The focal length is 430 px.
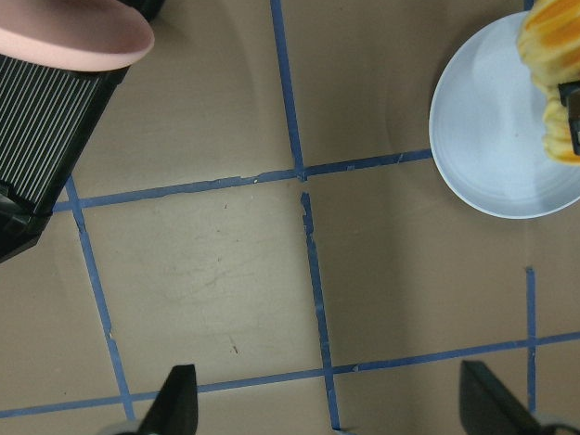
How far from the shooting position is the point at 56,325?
0.487m

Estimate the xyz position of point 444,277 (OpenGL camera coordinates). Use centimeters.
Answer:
(17.3, -6.8, -48.4)

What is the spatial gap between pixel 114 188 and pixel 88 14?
0.597ft

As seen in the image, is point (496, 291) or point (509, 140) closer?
point (509, 140)

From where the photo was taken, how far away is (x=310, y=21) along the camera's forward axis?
1.376 feet

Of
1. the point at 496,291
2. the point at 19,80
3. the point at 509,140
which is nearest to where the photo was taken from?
the point at 19,80

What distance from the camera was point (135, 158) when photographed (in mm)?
446

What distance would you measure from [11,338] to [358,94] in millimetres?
470

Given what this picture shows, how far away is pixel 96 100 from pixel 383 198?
12.00 inches

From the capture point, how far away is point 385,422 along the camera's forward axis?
0.526 m

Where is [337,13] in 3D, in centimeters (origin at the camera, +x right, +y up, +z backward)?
(4.6, 19.8, -41.8)

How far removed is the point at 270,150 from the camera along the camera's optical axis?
1.467 ft

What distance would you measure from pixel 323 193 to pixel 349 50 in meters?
0.145

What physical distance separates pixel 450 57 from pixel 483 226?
0.183 meters

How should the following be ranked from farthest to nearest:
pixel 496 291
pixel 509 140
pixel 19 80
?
pixel 496 291 > pixel 509 140 > pixel 19 80

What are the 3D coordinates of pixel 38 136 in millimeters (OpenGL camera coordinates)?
(-244, 78, -418)

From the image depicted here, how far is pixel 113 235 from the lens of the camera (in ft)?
1.522

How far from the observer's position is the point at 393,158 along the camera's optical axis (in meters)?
0.452

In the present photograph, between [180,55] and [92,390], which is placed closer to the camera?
[180,55]

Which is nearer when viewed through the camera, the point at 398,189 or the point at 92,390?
the point at 398,189

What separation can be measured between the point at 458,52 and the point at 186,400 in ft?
1.282

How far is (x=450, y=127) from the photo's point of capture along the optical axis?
0.439 metres

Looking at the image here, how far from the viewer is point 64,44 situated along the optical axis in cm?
27.0
